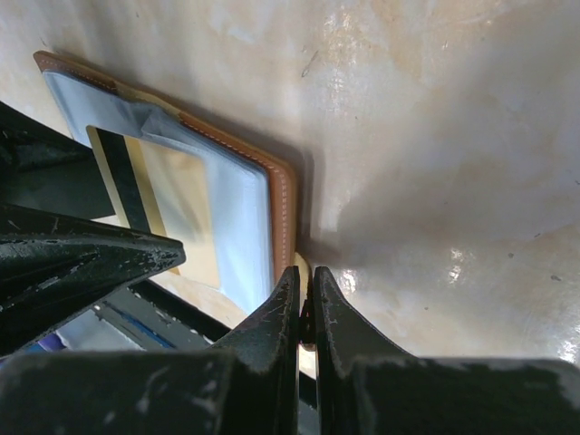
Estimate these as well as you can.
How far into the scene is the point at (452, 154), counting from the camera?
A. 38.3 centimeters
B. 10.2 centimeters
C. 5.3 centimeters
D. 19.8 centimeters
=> B
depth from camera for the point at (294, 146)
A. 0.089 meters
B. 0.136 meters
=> B
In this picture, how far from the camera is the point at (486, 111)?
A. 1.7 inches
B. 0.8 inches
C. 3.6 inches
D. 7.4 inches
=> C
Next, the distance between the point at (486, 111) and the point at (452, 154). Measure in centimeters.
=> 1.5 centimeters
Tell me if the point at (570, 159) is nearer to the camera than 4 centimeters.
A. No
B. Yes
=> A
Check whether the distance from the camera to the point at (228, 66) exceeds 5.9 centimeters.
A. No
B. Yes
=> B
